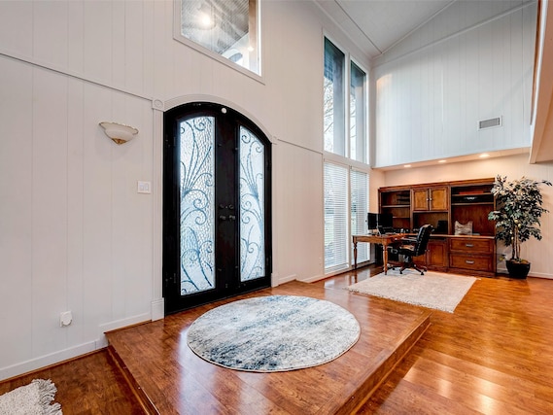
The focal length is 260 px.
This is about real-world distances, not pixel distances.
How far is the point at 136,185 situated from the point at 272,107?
92.2 inches

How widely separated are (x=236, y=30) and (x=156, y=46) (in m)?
1.43

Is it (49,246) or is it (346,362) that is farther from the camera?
(49,246)

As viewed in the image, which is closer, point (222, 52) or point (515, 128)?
point (222, 52)

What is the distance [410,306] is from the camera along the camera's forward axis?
9.72 feet

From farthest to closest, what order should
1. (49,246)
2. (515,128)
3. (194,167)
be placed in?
(515,128), (194,167), (49,246)

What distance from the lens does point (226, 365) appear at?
1860mm

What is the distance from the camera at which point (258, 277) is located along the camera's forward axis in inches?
148

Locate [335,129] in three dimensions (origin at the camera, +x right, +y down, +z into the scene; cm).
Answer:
(129, -167, 557)

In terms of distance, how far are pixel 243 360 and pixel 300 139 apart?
3544 mm

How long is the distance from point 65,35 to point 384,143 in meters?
6.09

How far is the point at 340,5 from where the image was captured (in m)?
5.01

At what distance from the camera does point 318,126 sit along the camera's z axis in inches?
193

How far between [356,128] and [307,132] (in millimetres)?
2179

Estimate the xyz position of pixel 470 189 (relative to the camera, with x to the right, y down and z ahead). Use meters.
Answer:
(4.29, -0.41, 5.57)

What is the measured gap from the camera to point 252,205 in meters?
3.76

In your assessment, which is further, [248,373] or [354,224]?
[354,224]

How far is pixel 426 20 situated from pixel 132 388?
26.7 ft

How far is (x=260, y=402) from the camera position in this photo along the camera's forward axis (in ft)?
4.95

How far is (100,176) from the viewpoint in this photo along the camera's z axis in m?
2.48

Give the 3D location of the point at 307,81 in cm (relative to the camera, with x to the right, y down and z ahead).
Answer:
(58, -229, 472)

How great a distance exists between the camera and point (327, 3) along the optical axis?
4.93m

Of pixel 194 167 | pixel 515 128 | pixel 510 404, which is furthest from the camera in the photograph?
pixel 515 128
